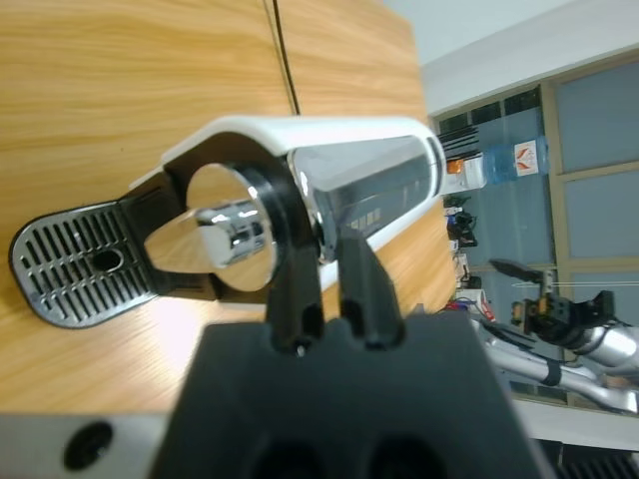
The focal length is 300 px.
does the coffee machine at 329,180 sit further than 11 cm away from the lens Yep.
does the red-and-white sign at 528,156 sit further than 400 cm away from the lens Nope.
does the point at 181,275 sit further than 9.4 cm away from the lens Yep.
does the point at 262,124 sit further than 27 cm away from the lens Nope.
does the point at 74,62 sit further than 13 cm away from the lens Yep.
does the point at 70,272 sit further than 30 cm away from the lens Nope.
